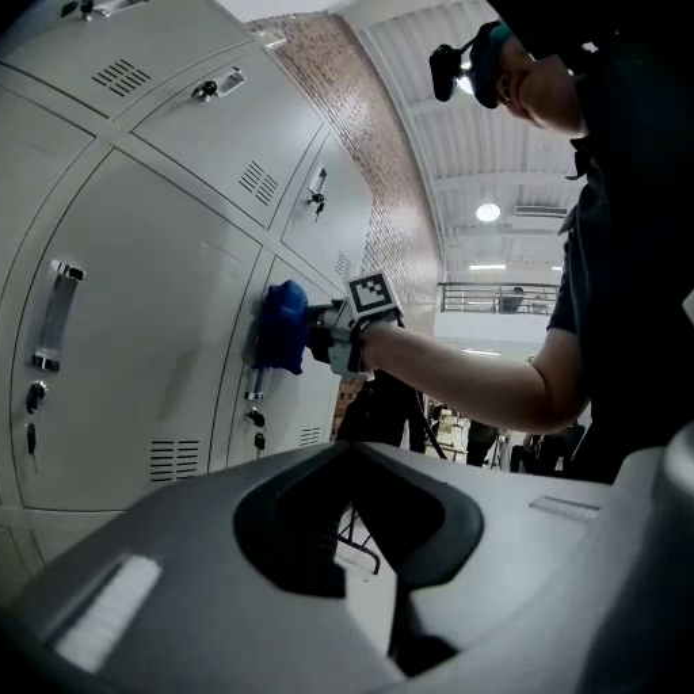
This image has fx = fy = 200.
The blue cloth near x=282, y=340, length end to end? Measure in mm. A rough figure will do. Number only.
140
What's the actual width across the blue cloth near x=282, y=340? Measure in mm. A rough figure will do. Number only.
78
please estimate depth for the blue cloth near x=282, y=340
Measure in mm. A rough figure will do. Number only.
313
